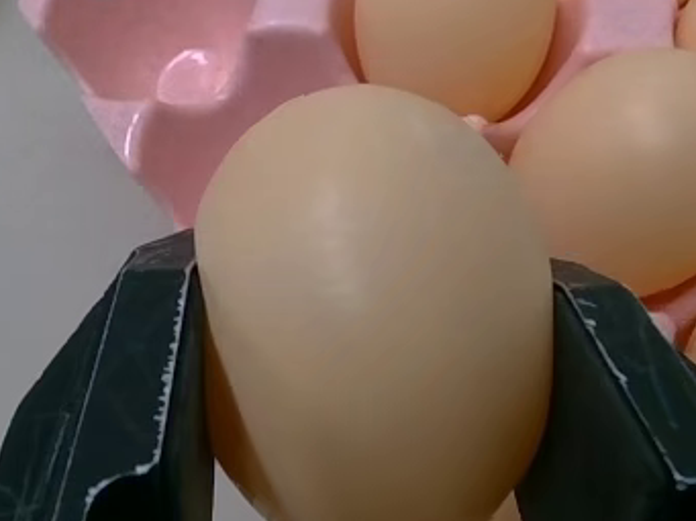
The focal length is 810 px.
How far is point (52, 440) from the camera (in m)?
0.062
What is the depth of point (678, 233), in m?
0.127
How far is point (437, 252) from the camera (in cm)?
7.3
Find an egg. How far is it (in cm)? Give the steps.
Position in the image: (372, 313)
Edges: (212, 341), (552, 309)
Size in pixels = √((552 - 212)² + (341 - 309)²) = 342 px
Real size ≈ 3.2 cm
Distance from the camera = focal length · real size / size in pixels = 810 · 3.2 / 342 = 7.6 cm
